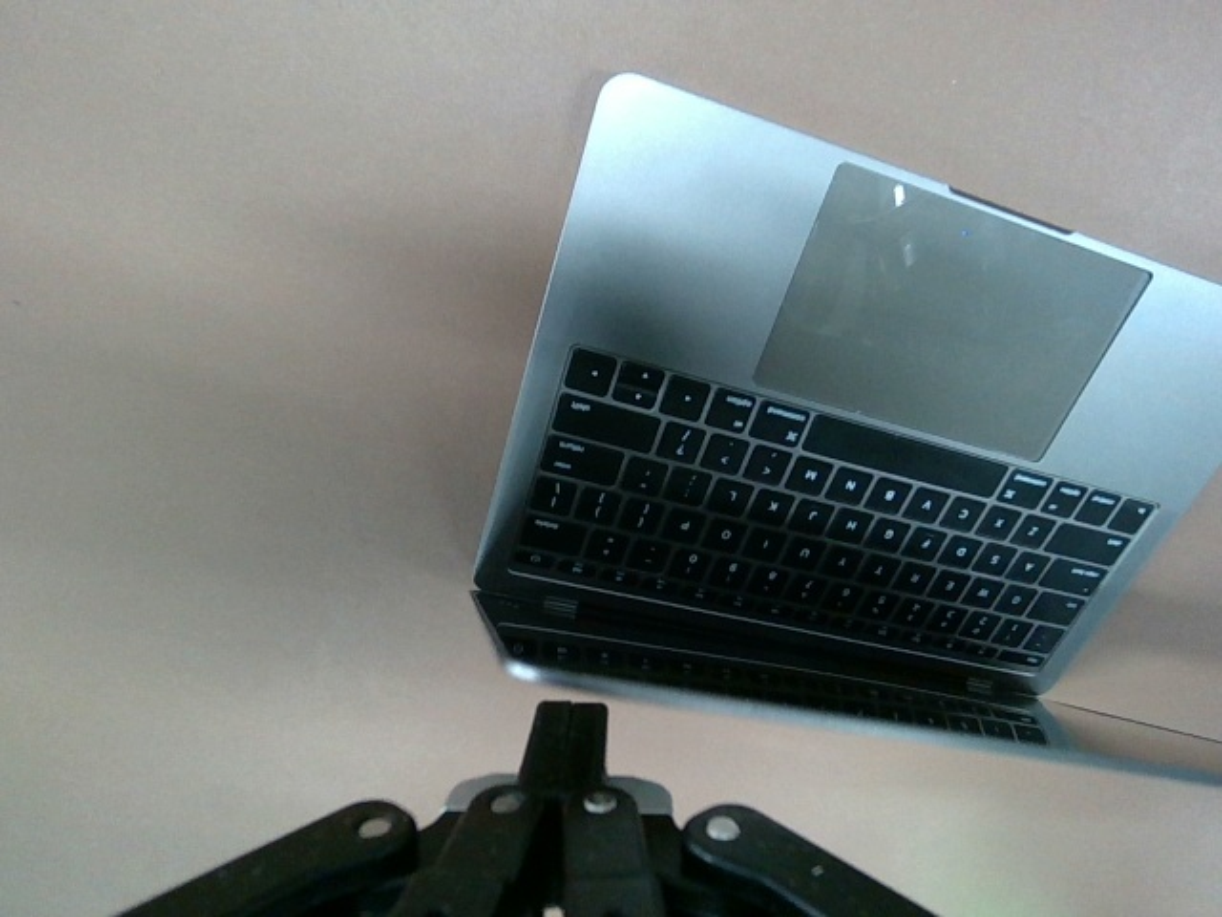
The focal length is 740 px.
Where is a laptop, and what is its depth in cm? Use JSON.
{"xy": [860, 434], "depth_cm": 29.9}
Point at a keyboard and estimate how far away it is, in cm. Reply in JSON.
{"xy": [684, 491], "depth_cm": 30.5}
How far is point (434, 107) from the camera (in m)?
0.239
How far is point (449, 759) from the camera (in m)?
0.373
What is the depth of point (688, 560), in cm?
32.1
